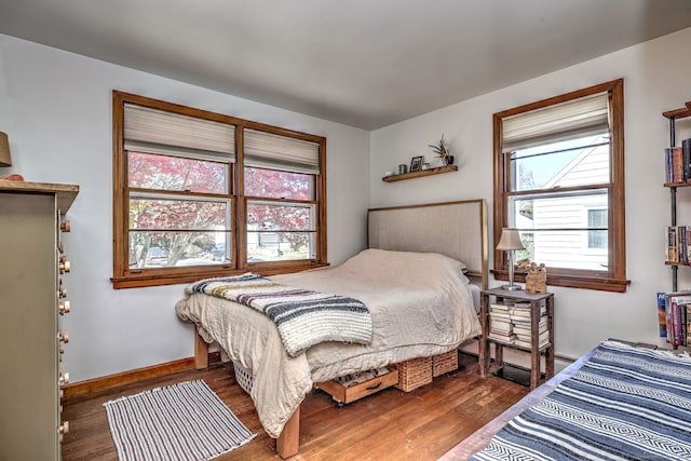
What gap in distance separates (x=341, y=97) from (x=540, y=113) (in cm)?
171

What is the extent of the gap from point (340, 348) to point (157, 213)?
199 cm

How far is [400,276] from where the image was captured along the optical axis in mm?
3143

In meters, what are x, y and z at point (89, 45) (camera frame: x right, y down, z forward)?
(-1.75, -1.26, 2.41)

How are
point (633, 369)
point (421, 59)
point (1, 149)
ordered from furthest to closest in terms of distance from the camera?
point (421, 59) > point (1, 149) > point (633, 369)

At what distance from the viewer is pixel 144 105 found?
9.18 ft

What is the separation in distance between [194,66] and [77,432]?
8.26 feet

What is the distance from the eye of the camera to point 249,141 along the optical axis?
11.1 feet

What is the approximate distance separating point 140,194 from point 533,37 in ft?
10.1

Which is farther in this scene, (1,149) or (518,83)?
(518,83)

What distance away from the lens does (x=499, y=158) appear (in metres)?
3.14

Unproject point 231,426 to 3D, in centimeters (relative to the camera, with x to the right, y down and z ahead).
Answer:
(-67, 116, 208)

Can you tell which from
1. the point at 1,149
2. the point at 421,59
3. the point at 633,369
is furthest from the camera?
the point at 421,59

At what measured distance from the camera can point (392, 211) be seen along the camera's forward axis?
3.95 m

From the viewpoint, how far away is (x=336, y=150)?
407cm

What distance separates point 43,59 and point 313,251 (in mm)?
2669

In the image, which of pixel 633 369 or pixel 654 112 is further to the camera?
pixel 654 112

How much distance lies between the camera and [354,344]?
203 centimetres

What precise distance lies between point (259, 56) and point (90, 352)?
8.09 ft

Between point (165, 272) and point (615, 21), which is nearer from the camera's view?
point (615, 21)

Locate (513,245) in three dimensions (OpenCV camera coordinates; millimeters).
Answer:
(1299, 117, 2734)

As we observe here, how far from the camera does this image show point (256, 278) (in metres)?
3.02

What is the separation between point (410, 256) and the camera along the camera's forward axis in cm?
329
